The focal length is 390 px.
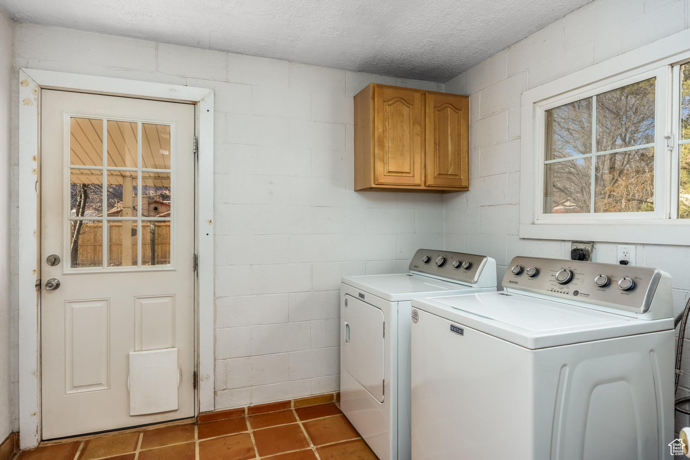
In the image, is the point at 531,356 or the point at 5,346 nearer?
the point at 531,356

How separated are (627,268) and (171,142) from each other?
2409 millimetres

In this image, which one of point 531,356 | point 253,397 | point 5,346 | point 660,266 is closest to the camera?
point 531,356

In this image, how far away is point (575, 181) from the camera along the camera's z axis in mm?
2086

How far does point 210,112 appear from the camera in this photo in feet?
7.91

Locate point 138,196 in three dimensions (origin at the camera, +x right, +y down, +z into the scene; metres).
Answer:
(-1.23, -0.20, 2.34)

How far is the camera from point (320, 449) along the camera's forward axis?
2164 mm

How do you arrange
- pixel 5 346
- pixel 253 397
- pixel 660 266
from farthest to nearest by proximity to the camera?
1. pixel 253 397
2. pixel 5 346
3. pixel 660 266

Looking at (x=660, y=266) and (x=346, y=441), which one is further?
(x=346, y=441)

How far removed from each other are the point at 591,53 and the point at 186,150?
2.27 m

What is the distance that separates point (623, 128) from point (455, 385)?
1437 mm

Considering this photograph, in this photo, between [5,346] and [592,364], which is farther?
[5,346]

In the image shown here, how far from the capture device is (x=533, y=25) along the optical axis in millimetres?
2148

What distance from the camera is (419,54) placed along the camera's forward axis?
250 centimetres

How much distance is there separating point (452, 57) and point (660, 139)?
131cm

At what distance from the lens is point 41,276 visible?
2178mm

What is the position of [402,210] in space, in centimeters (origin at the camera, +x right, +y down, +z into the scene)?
(43, -15, 291)

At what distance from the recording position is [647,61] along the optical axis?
1673mm

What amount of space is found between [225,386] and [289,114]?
181cm

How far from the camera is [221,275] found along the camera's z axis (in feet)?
8.09

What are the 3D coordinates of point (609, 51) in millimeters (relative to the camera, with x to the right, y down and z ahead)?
(1239, -838, 1839)

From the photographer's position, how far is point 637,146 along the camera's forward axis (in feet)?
5.82

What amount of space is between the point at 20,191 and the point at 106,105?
65cm
